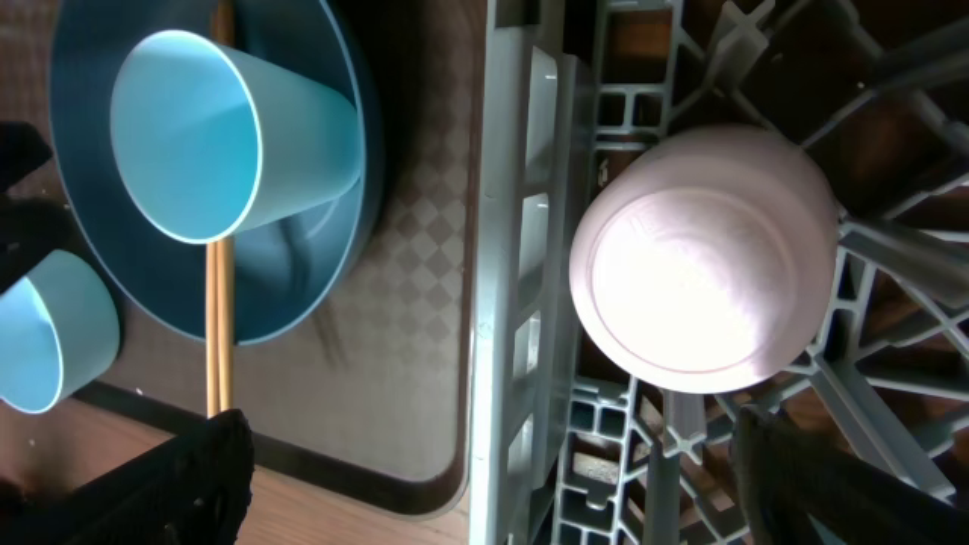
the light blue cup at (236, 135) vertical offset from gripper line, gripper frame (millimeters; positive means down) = -35
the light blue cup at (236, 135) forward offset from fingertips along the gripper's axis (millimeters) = 150
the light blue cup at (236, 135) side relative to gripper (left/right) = left
